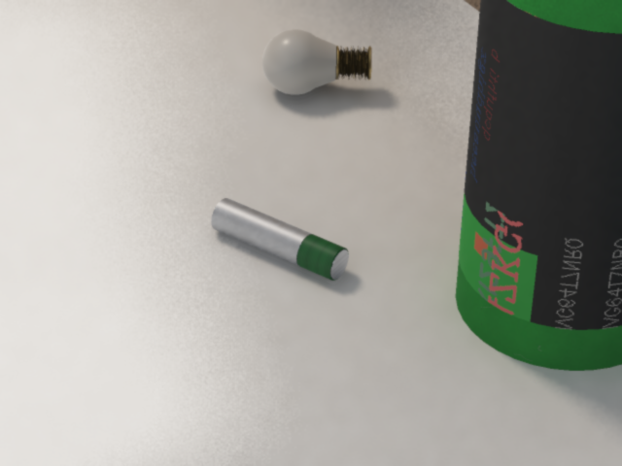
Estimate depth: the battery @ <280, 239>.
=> Approximately 0.588 m.
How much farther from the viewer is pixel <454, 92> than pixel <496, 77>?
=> Approximately 0.155 m.
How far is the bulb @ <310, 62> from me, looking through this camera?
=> Approximately 0.655 m.
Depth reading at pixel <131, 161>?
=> Approximately 0.634 m.
